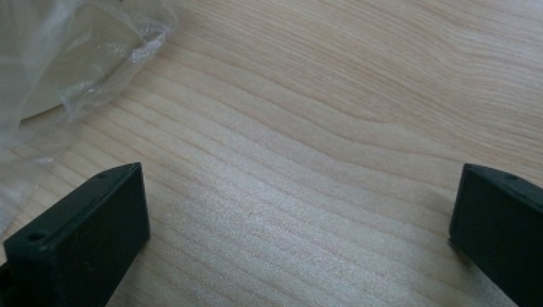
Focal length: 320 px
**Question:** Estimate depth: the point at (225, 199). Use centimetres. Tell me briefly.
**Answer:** Depth: 12.0 cm.

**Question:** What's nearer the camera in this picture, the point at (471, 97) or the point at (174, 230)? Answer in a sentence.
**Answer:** The point at (174, 230) is in front.

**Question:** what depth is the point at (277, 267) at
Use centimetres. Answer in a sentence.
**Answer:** The point at (277, 267) sits about 10.8 cm away.

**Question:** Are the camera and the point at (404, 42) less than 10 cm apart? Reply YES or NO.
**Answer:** NO

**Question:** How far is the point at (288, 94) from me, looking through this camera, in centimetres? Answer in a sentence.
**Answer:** The depth is 14.0 cm.

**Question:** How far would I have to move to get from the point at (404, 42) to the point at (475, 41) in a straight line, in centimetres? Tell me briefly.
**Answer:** Around 3.4 cm.

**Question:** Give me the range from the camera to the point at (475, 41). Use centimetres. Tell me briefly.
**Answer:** Looks like 15.2 cm.

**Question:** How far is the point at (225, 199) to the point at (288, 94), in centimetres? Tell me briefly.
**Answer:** Around 5.4 cm.

